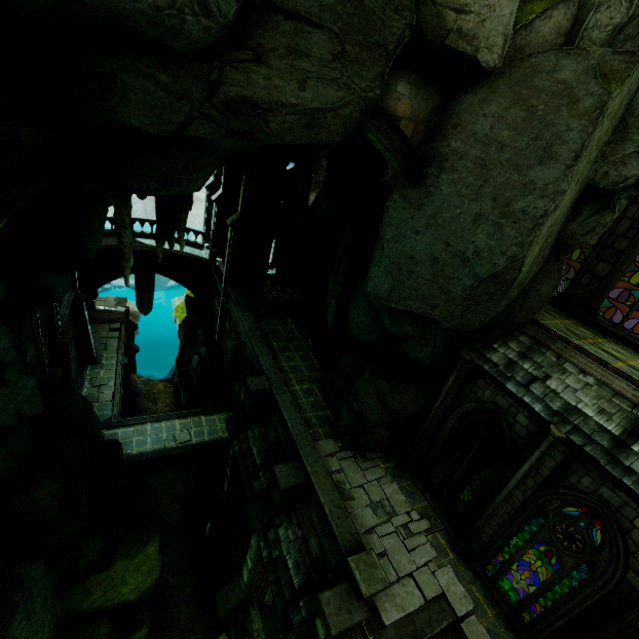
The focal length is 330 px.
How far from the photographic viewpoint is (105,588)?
41.1 ft

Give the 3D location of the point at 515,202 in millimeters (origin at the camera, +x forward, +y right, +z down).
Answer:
(6997, 4163, -2482)

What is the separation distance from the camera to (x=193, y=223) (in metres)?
74.3

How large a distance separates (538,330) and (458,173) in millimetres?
5814

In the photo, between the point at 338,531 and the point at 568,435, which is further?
the point at 338,531

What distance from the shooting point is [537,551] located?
1342 centimetres

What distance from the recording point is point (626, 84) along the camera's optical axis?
5.90 m

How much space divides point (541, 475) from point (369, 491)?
5.73m

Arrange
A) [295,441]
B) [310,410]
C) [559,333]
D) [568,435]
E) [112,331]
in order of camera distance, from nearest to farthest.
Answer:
[568,435] → [559,333] → [295,441] → [310,410] → [112,331]

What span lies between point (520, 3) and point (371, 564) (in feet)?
45.1

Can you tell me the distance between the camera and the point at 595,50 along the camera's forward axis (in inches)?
231

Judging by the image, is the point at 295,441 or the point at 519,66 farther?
the point at 295,441

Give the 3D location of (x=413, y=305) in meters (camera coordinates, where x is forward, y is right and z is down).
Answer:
(9.49, 2.71, -0.40)

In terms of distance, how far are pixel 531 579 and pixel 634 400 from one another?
10458 mm

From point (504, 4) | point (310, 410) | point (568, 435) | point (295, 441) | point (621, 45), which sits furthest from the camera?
point (310, 410)

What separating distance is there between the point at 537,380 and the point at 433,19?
894 cm

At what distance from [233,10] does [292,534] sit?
13419 millimetres

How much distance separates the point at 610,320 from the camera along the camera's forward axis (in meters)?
33.4

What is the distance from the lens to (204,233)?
29231mm

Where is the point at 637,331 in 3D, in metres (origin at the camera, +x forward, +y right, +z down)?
(22.38, 21.63, 0.80)

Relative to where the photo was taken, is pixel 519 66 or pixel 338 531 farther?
pixel 338 531

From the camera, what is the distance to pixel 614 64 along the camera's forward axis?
591 cm

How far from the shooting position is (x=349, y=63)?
571 centimetres
